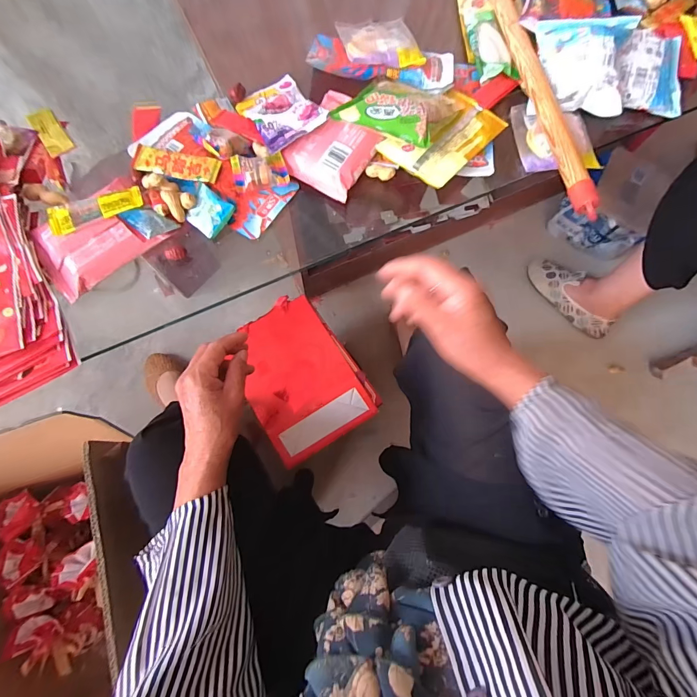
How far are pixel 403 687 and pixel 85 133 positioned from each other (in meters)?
1.16

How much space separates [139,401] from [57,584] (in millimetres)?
421

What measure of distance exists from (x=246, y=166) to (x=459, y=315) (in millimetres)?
315

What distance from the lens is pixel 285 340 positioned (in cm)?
68.0

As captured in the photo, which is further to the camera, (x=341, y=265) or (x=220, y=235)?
(x=341, y=265)

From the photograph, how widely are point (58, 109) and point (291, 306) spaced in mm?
680

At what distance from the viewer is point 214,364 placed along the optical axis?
38.4cm

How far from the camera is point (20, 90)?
73.2 centimetres

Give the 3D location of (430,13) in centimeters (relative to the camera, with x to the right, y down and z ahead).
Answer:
(21.5, -88.3, 97.3)

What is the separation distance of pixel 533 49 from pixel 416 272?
16.11 inches

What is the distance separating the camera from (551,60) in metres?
0.50

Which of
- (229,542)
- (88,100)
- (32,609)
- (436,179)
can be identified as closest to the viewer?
(229,542)

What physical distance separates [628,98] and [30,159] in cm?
78.1

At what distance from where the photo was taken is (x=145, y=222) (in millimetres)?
421

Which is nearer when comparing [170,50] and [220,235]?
[220,235]

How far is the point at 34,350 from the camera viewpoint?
387mm

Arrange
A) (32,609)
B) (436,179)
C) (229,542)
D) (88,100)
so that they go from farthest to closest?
(88,100), (32,609), (436,179), (229,542)

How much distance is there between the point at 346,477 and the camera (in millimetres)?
826

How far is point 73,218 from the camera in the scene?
41.7 cm

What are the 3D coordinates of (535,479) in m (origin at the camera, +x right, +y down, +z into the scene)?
(0.179, 0.125, 0.353)

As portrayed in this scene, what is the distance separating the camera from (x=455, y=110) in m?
0.48

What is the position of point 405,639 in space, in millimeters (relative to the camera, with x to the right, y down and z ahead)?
(41, 212, 269)

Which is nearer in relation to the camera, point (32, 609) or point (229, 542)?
point (229, 542)
